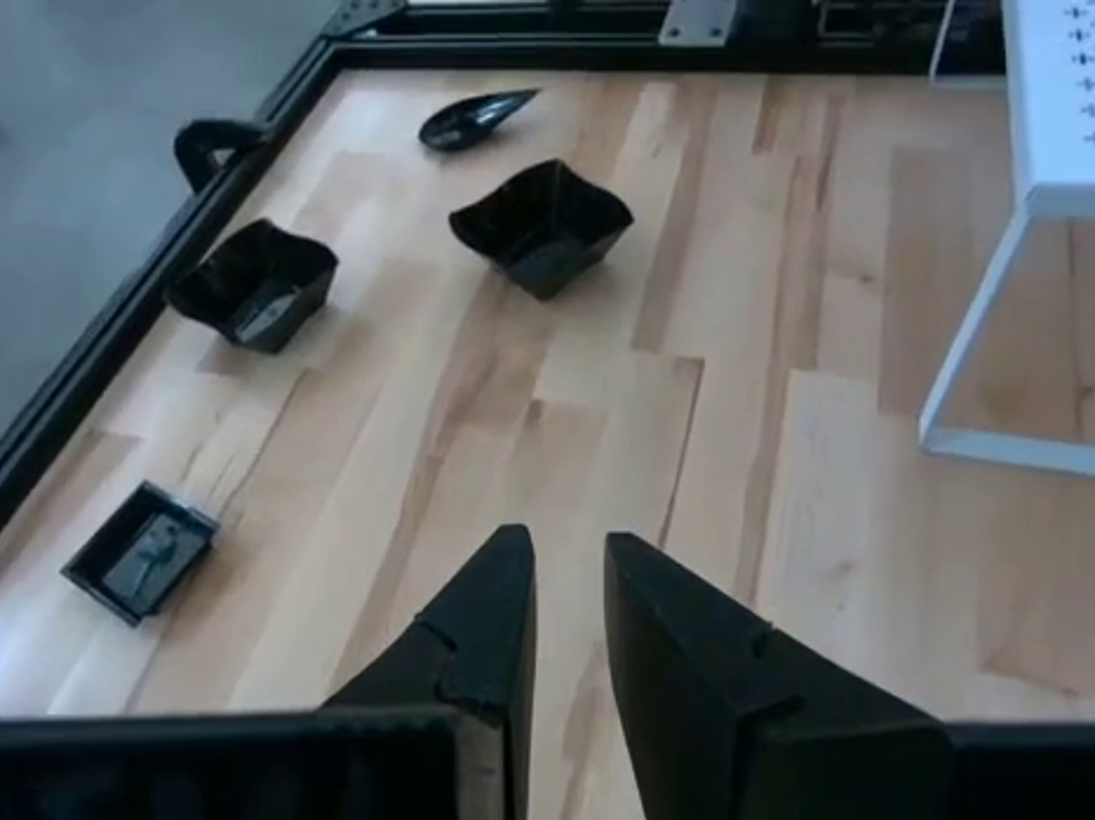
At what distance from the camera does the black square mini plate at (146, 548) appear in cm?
about 40.1 cm
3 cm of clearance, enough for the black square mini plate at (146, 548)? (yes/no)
no
